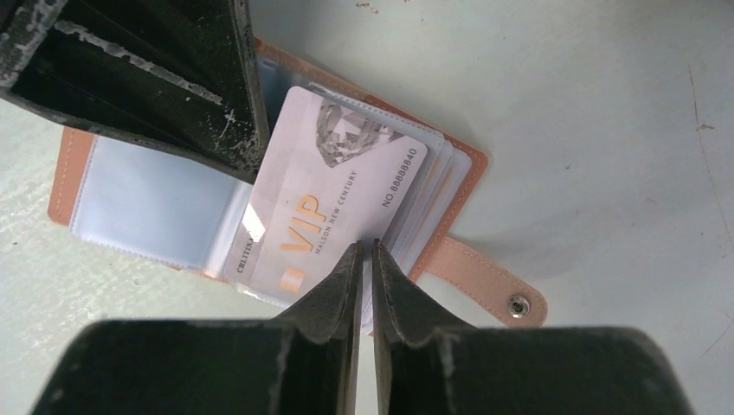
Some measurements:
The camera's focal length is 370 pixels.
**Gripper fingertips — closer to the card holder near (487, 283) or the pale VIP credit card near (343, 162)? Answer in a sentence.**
Between the card holder near (487, 283) and the pale VIP credit card near (343, 162), the closer to the fingers is the pale VIP credit card.

